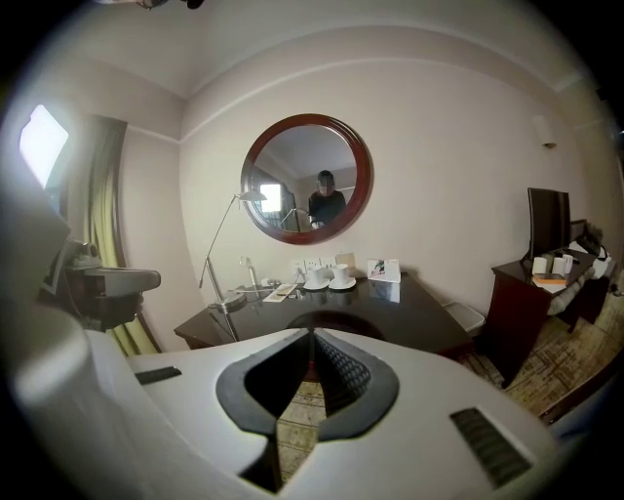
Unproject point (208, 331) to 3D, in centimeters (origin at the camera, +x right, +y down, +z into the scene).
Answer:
(-42.9, 32.3, 49.8)

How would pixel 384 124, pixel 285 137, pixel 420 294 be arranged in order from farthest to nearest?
1. pixel 285 137
2. pixel 384 124
3. pixel 420 294

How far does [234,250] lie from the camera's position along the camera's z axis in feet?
3.303

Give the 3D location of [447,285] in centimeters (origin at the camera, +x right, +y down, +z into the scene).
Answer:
(81.7, 19.1, 68.9)

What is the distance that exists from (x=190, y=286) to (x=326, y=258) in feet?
4.057

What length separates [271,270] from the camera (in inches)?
37.61

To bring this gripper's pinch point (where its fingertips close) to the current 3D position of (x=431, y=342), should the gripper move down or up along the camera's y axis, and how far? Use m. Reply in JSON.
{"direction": "down", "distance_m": 0.176}

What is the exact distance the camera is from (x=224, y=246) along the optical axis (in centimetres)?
102.4

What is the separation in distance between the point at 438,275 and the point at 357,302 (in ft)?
1.873

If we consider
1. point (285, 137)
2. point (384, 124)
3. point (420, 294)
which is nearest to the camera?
point (420, 294)

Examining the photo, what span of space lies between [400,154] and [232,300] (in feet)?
3.938

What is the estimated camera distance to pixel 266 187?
0.854 meters

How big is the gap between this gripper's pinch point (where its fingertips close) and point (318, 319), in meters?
0.445

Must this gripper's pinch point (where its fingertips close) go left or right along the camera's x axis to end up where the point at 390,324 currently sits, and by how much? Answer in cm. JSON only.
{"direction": "right", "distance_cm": 25.3}

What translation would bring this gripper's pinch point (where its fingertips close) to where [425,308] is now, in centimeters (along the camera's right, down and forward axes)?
(40.4, 13.5, 31.2)

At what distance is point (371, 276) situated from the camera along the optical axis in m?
0.751

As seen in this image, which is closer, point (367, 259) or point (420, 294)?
point (420, 294)

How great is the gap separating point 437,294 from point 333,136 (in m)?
1.113

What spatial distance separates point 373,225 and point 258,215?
0.691 m

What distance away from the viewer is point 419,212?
672mm

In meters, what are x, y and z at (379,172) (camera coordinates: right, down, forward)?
(0.367, -0.436, 0.689)

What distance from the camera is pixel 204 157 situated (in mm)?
930

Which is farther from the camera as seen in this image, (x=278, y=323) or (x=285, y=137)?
(x=285, y=137)

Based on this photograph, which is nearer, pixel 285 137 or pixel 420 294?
pixel 420 294

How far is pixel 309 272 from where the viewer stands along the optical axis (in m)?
0.787

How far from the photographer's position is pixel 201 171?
0.959 metres

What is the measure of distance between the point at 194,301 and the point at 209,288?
0.662 feet
